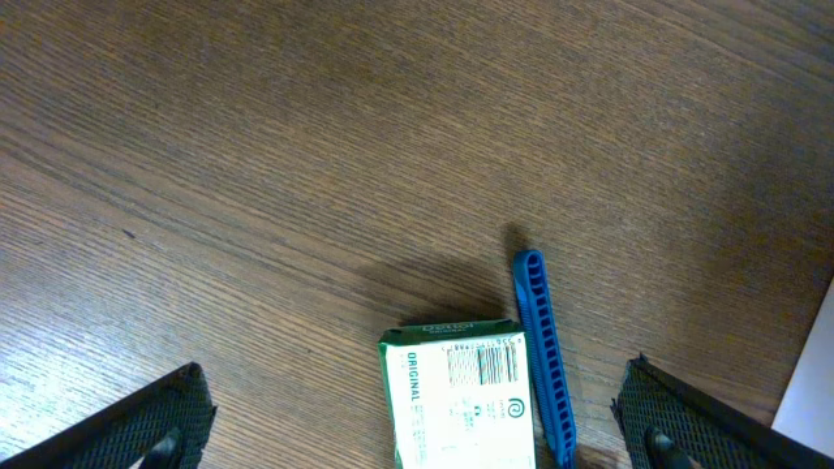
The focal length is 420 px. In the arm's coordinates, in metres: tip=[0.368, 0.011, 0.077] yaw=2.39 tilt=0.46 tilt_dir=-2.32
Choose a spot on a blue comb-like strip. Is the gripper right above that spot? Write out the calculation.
Blue comb-like strip: at (528, 262)
Spot straight below the gripper: (416, 317)
Gap right in the picture: about 0.046 m
Gap up in the picture: about 0.022 m
Picture right, in the arm's axes = (cos(yaw), sin(yaw)) = (cos(2.39), sin(2.39)) = (-0.731, 0.683)
Picture up, in the arm's axes = (-sin(yaw), cos(yaw)) = (-0.683, -0.731)
Move = gap right * picture right + gap up * picture up = 0.046 * (-0.731, 0.683) + 0.022 * (-0.683, -0.731) = (-0.049, 0.015) m
New position = tip + move = (0.368, 0.011) + (-0.049, 0.015) = (0.319, 0.026) m
Length of the move = sqrt((-0.049)^2 + 0.015^2) = 0.051 m
Lined up (within 0.02 m)? 0.051 >= 0.02, so no
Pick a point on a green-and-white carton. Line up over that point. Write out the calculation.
Green-and-white carton: at (456, 379)
Spot straight below the gripper: (416, 317)
Gap right in the picture: about 0.015 m
Gap up in the picture: about -0.019 m
Picture right, in the arm's axes = (cos(yaw), sin(yaw)) = (cos(2.39), sin(2.39)) = (-0.731, 0.683)
Picture up, in the arm's axes = (-sin(yaw), cos(yaw)) = (-0.683, -0.731)
Move = gap right * picture right + gap up * picture up = 0.015 * (-0.731, 0.683) + (-0.019) * (-0.683, -0.731) = (0.002, 0.024) m
New position = tip + move = (0.368, 0.011) + (0.002, 0.024) = (0.370, 0.035) m
Length of the move = sqrt(0.002^2 + 0.024^2) = 0.024 m
Lined up already (within 0.02 m)? 0.024 >= 0.02, so no
